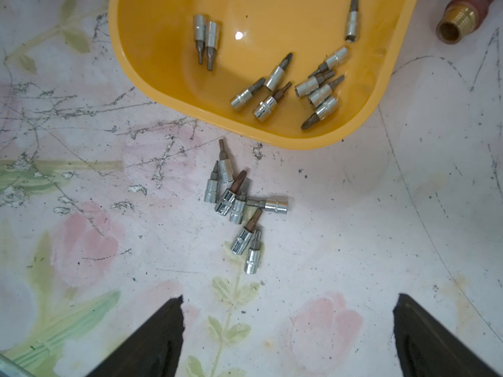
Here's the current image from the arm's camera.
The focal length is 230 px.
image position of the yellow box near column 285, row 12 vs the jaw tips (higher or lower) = Higher.
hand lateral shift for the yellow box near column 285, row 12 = Left by 2 millimeters.
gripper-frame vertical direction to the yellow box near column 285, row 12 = Up.
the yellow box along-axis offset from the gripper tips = 162 millimeters.
